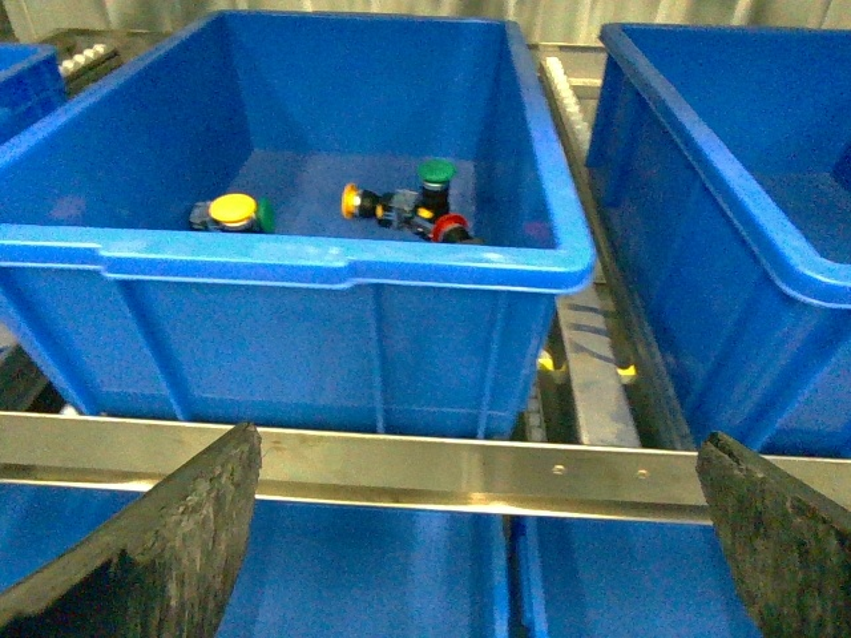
Which of the red button at (452, 229) and the metal rail at (585, 472) has the smaller distance to the fingertips?
1: the red button
2: the metal rail
-> 2
